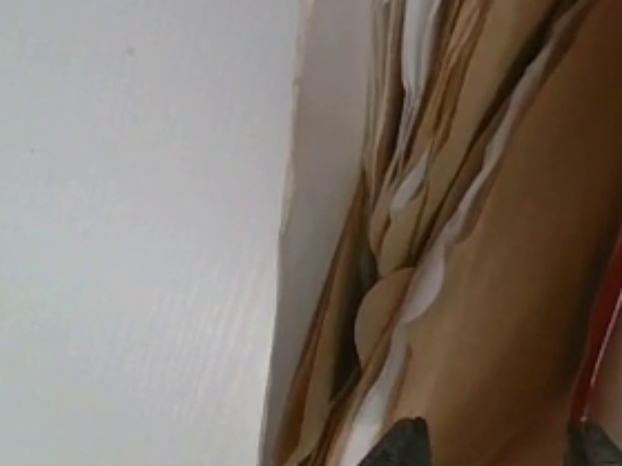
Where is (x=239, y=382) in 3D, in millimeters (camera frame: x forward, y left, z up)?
(282, 19, -43)

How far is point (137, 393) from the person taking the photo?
29.1cm

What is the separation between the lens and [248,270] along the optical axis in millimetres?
272

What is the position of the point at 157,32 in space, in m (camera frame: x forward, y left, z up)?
(0.262, 0.037, 0.050)

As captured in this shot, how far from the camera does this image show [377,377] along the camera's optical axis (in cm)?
14.7

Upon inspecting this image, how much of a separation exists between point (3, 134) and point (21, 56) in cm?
2.2

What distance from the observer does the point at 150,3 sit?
0.261m

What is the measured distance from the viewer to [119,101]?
0.270 meters

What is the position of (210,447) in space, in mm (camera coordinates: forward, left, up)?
(290, 28, -64)

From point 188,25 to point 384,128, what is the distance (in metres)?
0.134

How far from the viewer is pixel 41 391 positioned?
0.981ft

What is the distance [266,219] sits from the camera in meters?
0.267

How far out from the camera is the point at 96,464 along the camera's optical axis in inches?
11.85

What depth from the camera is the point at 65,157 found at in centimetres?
27.8
